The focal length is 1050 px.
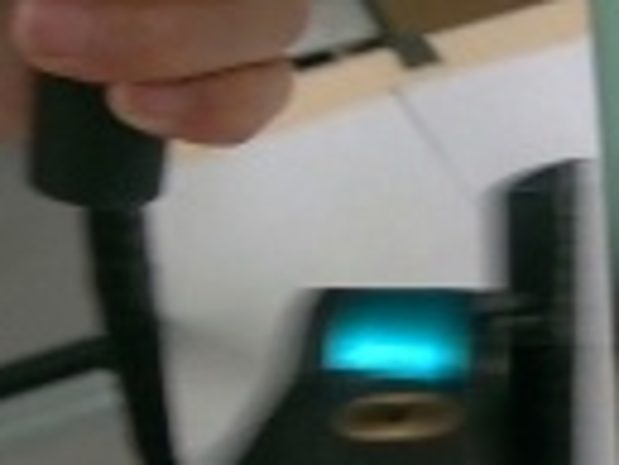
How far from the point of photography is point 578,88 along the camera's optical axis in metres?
0.473

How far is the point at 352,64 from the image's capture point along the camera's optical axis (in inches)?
22.43

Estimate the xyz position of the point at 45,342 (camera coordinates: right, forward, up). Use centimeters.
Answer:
(-34.9, 156.5, -15.1)

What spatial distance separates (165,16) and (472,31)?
0.394m

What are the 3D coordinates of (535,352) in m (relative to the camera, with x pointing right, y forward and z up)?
(0.017, 0.080, -0.009)

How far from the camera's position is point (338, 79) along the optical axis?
556 mm

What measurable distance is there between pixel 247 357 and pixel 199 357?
1.8cm

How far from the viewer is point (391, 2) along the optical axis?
72.92 inches

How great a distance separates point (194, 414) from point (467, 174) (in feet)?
0.501

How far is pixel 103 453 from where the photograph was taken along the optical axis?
54.53 inches

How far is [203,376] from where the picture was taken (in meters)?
0.366

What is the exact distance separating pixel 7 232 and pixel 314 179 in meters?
1.484

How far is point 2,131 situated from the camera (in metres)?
0.262

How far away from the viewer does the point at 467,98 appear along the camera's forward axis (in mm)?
490

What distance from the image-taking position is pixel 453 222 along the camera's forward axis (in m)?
0.404

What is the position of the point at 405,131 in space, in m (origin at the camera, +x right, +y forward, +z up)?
(0.044, 0.478, 0.046)

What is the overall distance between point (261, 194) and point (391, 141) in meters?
0.062

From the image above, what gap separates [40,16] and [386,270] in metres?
0.194
